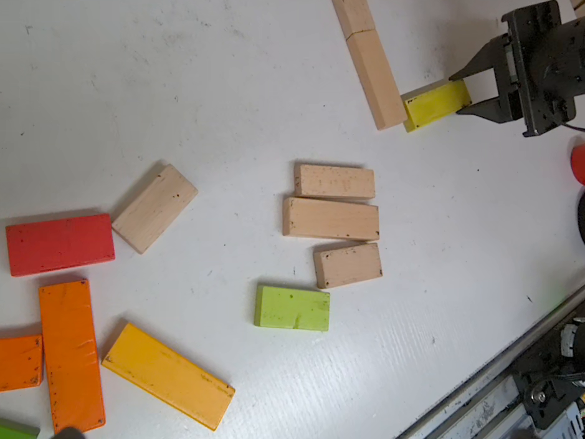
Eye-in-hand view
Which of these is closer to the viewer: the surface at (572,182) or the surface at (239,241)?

The surface at (239,241).

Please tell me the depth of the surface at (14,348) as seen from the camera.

25.3 centimeters.

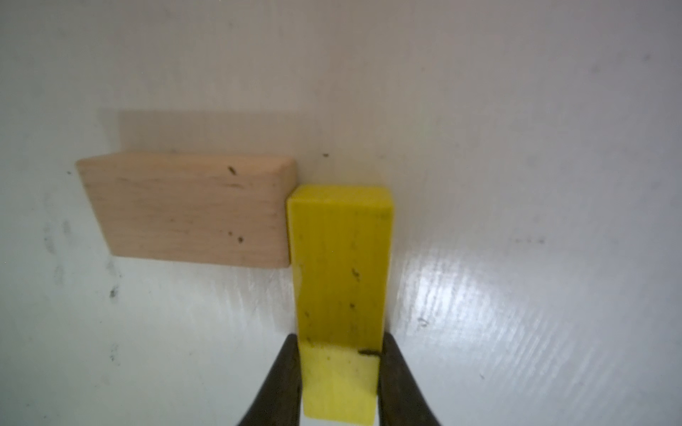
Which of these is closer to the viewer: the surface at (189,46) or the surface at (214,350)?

The surface at (189,46).

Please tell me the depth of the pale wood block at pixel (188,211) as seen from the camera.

6.5 centimeters.

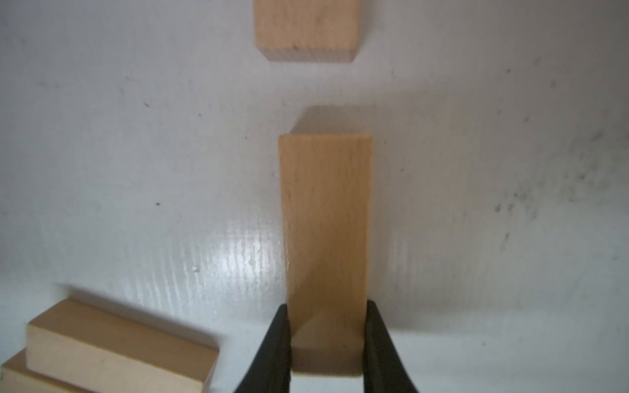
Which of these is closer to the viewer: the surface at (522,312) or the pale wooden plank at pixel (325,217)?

The pale wooden plank at pixel (325,217).

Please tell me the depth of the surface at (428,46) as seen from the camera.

7.7 centimeters.

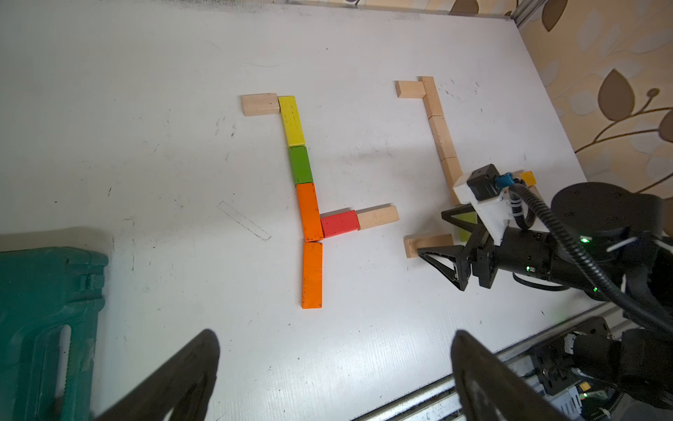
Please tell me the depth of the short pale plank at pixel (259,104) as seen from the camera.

39.7 centimeters.

